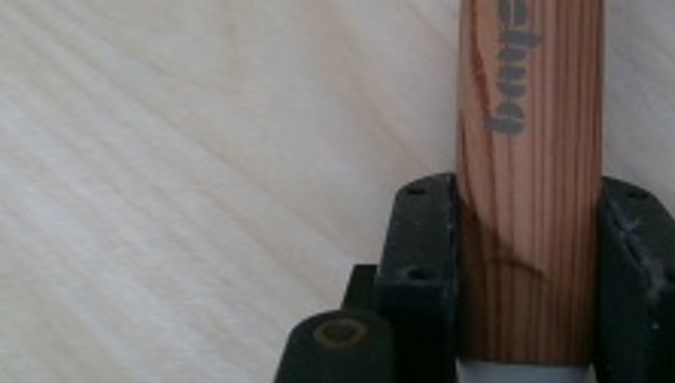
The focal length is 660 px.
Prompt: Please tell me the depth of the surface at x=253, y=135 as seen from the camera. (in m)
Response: 0.121 metres

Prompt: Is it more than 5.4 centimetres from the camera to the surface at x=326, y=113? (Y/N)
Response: Y

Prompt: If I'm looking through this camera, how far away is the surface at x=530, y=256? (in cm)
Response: 8.0 centimetres

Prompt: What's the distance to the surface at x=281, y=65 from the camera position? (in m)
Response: 0.121 metres

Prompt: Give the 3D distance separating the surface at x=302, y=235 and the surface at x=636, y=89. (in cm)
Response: 6.4 centimetres

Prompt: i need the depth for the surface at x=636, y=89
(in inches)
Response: 4.2 inches

